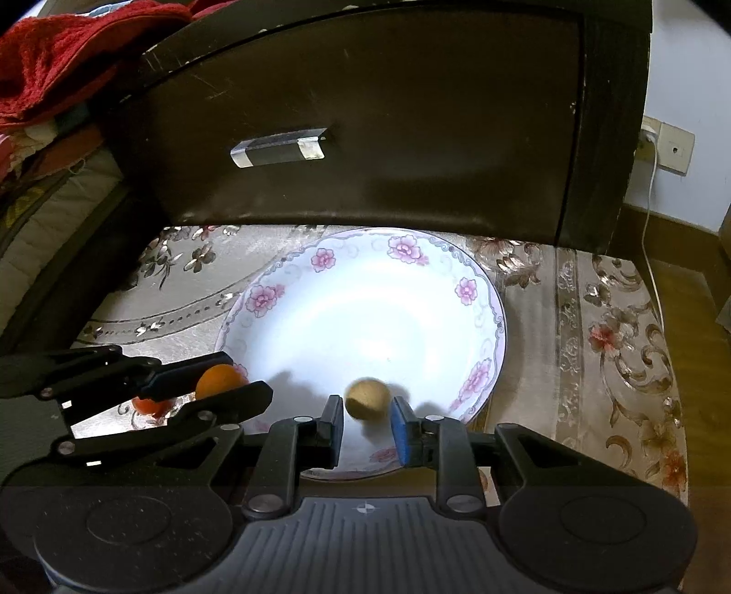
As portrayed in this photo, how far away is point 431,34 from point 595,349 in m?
0.224

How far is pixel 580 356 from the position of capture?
0.602 ft

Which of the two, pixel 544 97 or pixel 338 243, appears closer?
pixel 544 97

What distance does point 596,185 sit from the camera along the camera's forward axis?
0.605 feet

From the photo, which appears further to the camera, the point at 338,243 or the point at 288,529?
the point at 338,243

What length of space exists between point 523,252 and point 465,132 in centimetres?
10.2

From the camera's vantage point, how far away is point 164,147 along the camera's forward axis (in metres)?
0.280

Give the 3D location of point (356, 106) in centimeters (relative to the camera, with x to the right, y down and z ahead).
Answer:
(-0.8, -15.3, 20.5)

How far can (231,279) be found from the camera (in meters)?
0.298

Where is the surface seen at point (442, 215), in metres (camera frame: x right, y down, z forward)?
(0.060, -0.086, 0.259)

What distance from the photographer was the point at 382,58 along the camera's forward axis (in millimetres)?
170

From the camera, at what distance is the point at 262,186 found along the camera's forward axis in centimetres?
29.4

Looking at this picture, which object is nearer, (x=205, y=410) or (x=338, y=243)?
(x=205, y=410)

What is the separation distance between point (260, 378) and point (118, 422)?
149mm

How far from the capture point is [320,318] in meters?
0.239

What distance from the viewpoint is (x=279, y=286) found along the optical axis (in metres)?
0.247

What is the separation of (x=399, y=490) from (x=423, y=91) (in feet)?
0.791

